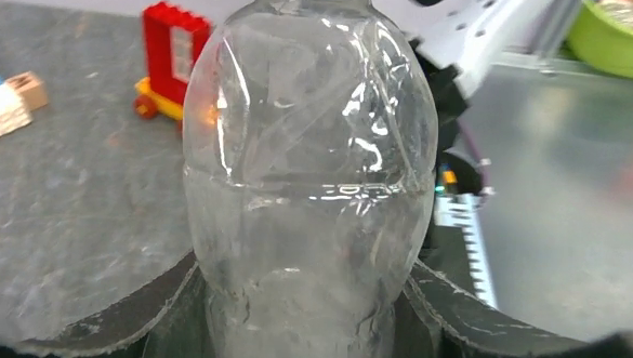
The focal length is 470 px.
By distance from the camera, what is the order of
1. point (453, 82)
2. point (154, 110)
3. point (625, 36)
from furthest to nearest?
point (625, 36), point (154, 110), point (453, 82)

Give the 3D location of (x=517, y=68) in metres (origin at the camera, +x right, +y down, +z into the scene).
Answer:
(0.305, -0.168, 0.715)

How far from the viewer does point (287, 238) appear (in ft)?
0.285

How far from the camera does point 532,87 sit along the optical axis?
2.242ft

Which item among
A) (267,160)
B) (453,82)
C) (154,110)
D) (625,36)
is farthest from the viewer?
(625,36)

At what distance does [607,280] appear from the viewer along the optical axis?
0.467 metres

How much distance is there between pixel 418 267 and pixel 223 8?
0.667 metres

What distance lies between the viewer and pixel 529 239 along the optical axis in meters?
0.491

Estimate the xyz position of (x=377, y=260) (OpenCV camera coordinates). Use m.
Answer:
(0.012, 0.016, 0.092)

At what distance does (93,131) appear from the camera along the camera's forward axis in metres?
0.517

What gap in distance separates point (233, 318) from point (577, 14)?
78.9 cm

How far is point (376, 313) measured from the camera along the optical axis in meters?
0.095

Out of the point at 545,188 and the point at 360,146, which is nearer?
the point at 360,146

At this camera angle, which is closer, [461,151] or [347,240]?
[347,240]

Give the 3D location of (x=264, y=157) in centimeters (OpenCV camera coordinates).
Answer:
(-1.0, -0.4, 8.5)

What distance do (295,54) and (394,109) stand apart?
0.070 feet

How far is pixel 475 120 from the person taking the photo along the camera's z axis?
24.16 inches

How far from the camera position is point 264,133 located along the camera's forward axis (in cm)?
8.6

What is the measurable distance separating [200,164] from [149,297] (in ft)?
0.092

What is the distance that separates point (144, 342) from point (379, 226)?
0.046 metres

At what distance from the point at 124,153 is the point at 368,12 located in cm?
46.3

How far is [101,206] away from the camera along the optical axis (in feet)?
1.483

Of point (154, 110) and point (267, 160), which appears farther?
point (154, 110)
